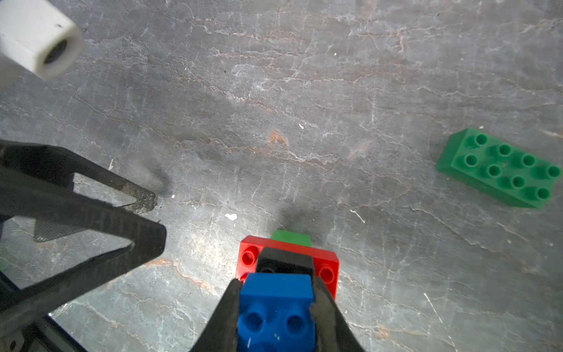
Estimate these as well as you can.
the surface at (277, 256) depth value:
11 centimeters
the surface at (353, 207) depth value:
18 centimeters
depth at the surface at (209, 233):
19 centimeters
